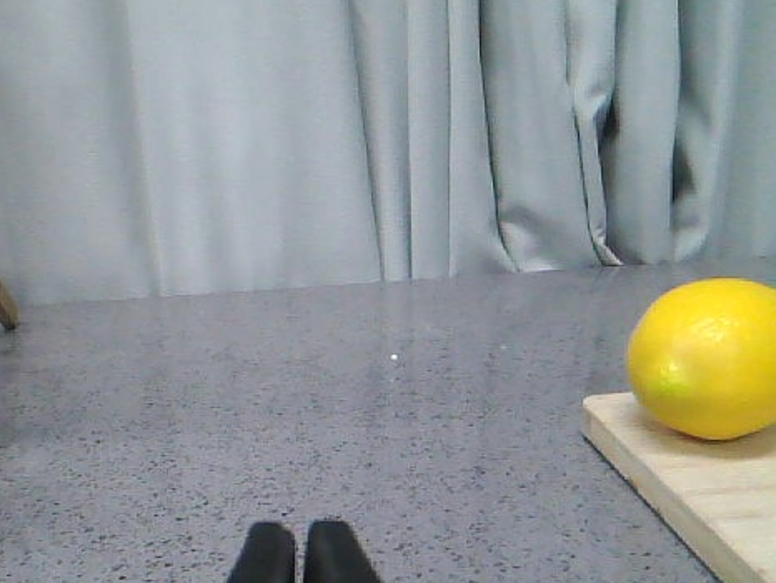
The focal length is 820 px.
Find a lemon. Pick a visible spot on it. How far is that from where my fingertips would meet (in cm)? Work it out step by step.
Where the fingertips would meet: at (297, 579), depth ≈ 11.6 cm
Lemon: at (723, 350), depth ≈ 31.5 cm
Ahead = object depth - fingertip depth = 31.5 - 11.6 = 19.9 cm
Right of the fingertips ≈ 16.1 cm
Down from the fingertips ≈ -3.1 cm
Straight-line distance = √(ahead² + right² + down²) = √(19.9² + 16.1² + (-3.1)²) = 25.8 cm
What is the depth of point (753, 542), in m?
0.276
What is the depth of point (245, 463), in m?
0.395
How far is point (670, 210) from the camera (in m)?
0.701
